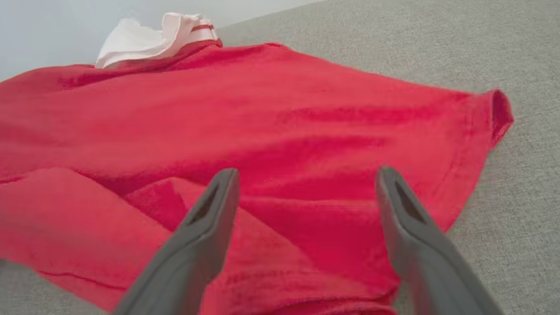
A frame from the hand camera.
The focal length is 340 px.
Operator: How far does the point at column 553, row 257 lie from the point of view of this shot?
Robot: 0.135m
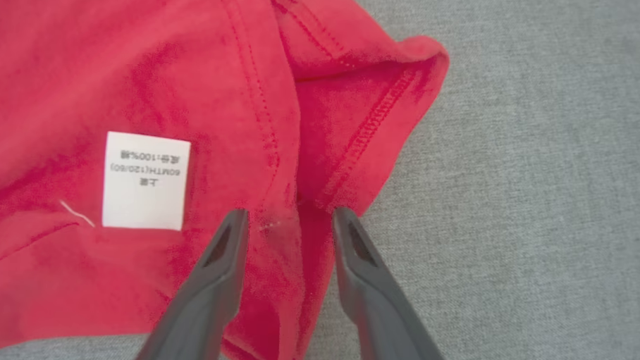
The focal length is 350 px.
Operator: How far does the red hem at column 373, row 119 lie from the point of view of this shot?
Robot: 0.151m
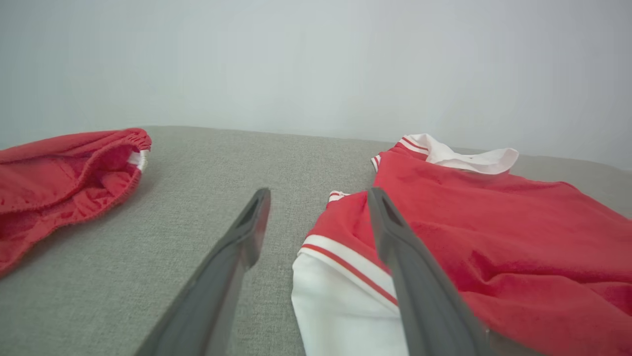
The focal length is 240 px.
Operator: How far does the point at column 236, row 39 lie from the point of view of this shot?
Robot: 0.479m
